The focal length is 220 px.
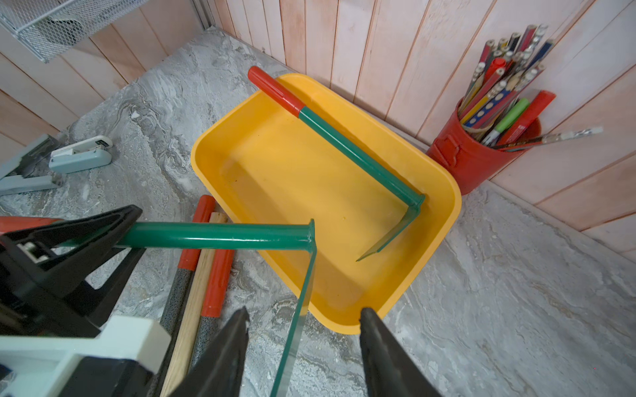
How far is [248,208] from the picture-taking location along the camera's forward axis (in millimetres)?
383

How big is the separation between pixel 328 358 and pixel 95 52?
74.1 cm

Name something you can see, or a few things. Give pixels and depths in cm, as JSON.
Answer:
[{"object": "storage box", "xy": [275, 172], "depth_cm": 40.8}, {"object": "pale stapler", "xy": [80, 156], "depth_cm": 42.3}]

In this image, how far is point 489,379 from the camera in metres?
0.27

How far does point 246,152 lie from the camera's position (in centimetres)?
42.8

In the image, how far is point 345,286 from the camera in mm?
321

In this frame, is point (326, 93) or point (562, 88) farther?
point (326, 93)

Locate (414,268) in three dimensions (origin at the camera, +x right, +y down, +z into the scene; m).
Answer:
(0.123, 0.077, 0.250)

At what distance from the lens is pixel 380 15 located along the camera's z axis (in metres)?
0.35

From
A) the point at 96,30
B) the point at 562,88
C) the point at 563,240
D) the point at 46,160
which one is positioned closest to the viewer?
the point at 562,88

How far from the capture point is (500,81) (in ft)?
0.74

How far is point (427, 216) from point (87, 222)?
0.39 m

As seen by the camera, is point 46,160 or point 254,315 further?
point 46,160

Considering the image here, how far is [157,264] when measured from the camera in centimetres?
35.8

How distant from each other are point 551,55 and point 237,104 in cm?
49.7

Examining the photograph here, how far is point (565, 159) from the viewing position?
291 millimetres

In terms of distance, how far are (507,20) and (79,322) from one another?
19.10 inches

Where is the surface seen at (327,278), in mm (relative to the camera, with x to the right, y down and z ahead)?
(32, 114, 327)
